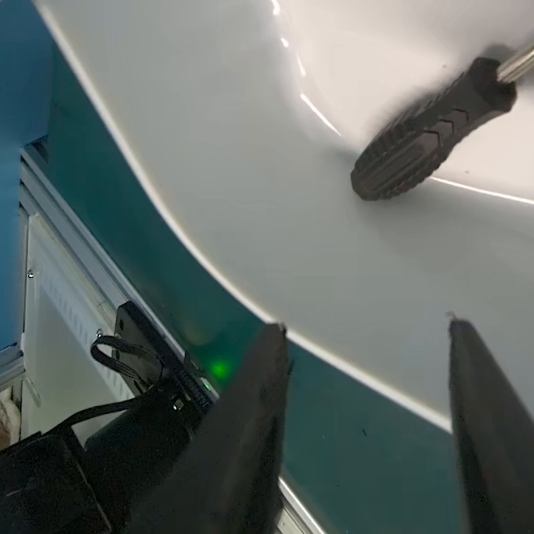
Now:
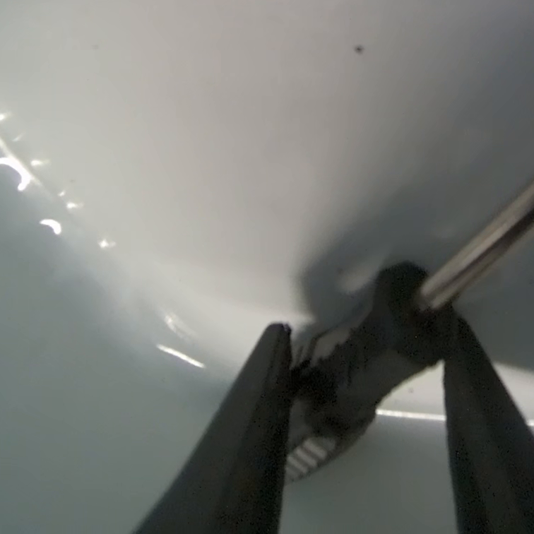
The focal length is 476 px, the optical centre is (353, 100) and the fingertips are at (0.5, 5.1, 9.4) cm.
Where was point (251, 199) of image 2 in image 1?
out of view
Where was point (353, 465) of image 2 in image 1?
[408, 210]
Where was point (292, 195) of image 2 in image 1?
out of view
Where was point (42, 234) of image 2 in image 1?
[263, 4]
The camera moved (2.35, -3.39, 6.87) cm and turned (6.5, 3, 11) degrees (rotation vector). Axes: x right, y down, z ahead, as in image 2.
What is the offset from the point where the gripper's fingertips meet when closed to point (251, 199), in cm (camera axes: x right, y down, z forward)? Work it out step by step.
In image 1: out of view, so can't triangulate
Depth ~ 9.6 cm
Right of the camera = (x - centre x) * depth / focal length = (251 - 353) * 9.6 / 476 = -2.1 cm
Down from the camera = (y - centre y) * depth / focal length = (199 - 100) * 9.6 / 476 = 2.0 cm
From the fingertips = (right, down, depth) - fingertips = (-2.1, 2.0, 9.6) - (0.5, 5.1, 9.4) = (-2.6, -3.1, 0.2) cm
Is that point where the fingertips would close? no
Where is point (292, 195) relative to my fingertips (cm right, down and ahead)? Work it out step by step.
In image 1: out of view, so can't triangulate
Depth ~ 9.4 cm
Right of the camera ~ -1.2 cm
Down from the camera ~ 1.7 cm
From the fingertips = (right, down, depth) - fingertips = (-1.2, 1.7, 9.4) - (0.5, 5.1, 9.4) = (-1.7, -3.4, 0.0) cm
Is that point where the fingertips would close? no
